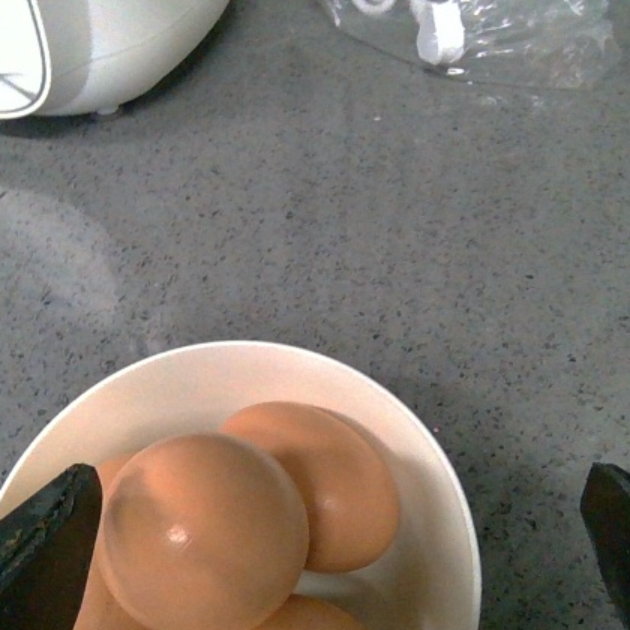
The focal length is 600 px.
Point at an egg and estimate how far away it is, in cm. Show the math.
Position in the image: (342, 476)
Edge pixels: (275, 402), (374, 560)
Span in the image = sqrt((374 - 275)^2 + (560 - 402)^2) = 186 px
Actual span: about 4.8 cm
Distance from the camera = focal length * actual span / span in the image = 600 * 4.8 / 186 = 15.5 cm
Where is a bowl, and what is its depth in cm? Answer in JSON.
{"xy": [188, 389], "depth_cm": 17.3}
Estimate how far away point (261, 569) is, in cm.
11.6
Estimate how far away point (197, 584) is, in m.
0.112
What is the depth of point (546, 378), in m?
0.217
